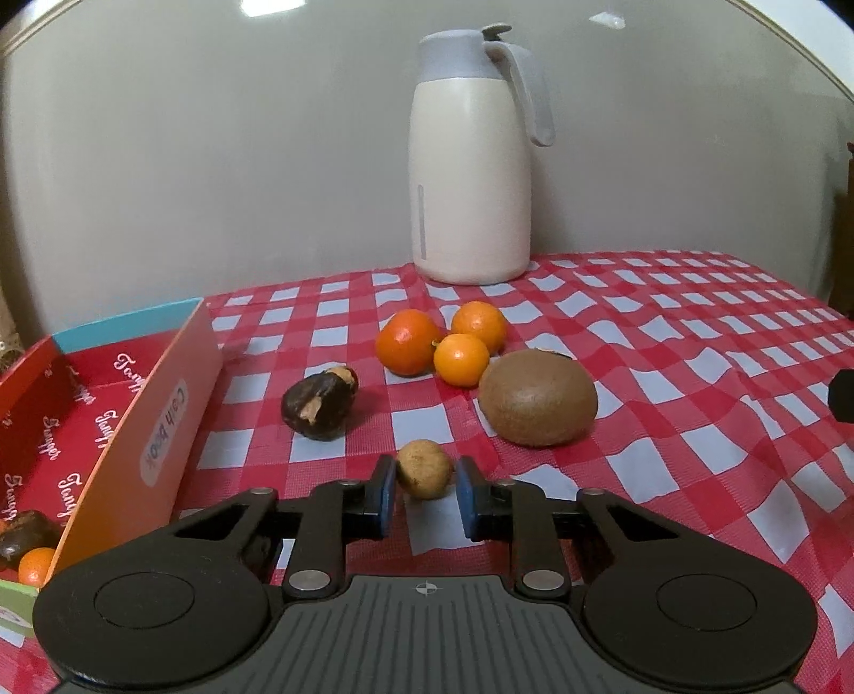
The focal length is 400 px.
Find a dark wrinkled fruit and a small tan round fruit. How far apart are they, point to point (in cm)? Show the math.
Dark wrinkled fruit: at (315, 405), depth ≈ 19.5 cm
Small tan round fruit: at (425, 468), depth ≈ 15.0 cm
Difference across the image ≈ 5.9 cm
Depth difference = 19.5 - 15.0 = 4.5 cm
Straight-line distance = √(difference across the image² + depth difference²) = √(5.9² + 4.5²) = 7.4 cm
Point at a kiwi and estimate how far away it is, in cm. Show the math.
Location: (538, 399)
Edge pixels: (538, 349), (538, 447)
Span in pixels = 447 - 349 = 98 px
Real span ≈ 4.8 cm
Depth = focal length · real span / span in pixels = 400 · 4.8 / 98 = 19.6 cm
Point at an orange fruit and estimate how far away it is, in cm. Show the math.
Location: (460, 360)
Edge pixels: (447, 383), (473, 336)
Span in pixels = √((473 - 447)² + (383 - 336)²) = 54 px
Real span ≈ 3.2 cm
Depth = focal length · real span / span in pixels = 400 · 3.2 / 54 = 23.7 cm
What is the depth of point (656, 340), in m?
0.280
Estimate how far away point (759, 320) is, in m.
0.310
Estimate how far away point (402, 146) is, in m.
0.436
